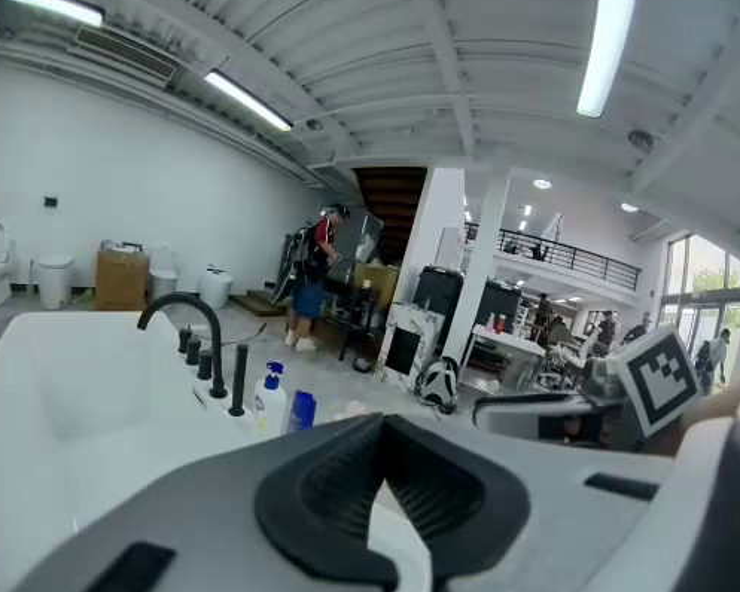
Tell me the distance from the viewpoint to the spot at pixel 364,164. 3.22 m
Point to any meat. can't see any meat
